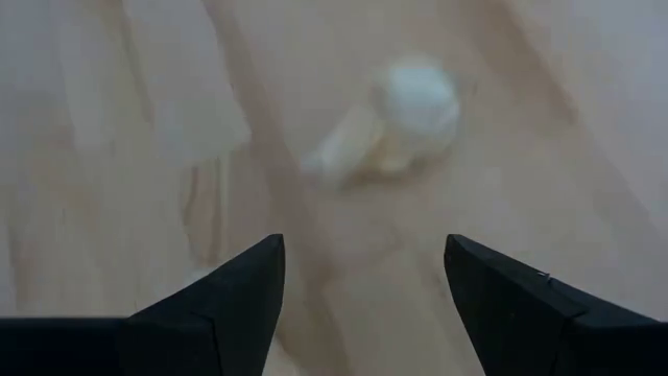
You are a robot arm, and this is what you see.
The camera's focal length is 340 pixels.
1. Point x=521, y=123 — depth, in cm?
15.0 centimetres
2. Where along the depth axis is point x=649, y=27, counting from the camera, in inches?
6.0 inches
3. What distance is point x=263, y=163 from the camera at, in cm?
16.3 centimetres
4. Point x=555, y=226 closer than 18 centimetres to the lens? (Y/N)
Y
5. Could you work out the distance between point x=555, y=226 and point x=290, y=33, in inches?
6.2 inches
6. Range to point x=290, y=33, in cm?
18.1 centimetres
